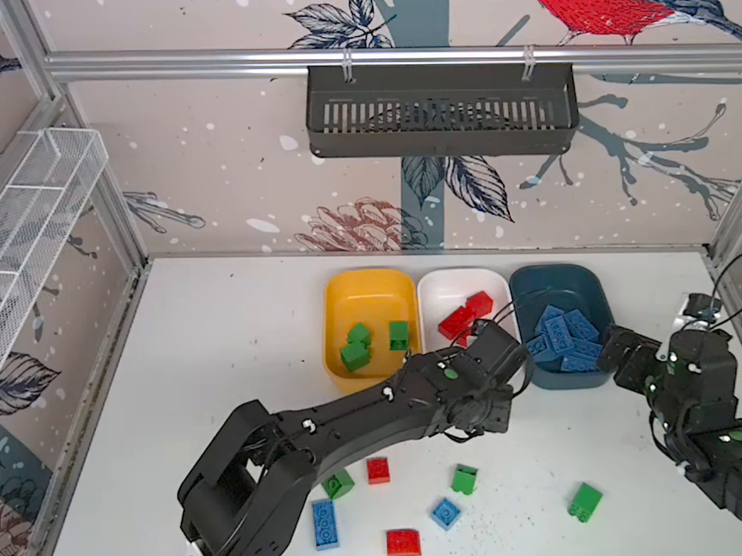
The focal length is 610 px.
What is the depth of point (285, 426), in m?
0.52
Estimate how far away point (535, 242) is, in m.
1.27
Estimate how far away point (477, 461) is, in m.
0.95
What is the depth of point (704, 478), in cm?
60.9
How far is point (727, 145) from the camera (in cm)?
108.5
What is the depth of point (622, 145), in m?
1.10
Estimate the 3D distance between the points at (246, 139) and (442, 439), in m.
0.62
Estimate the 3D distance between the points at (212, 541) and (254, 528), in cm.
5.0
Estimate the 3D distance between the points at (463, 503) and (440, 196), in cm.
58.1
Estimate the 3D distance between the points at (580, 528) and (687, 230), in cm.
67.5
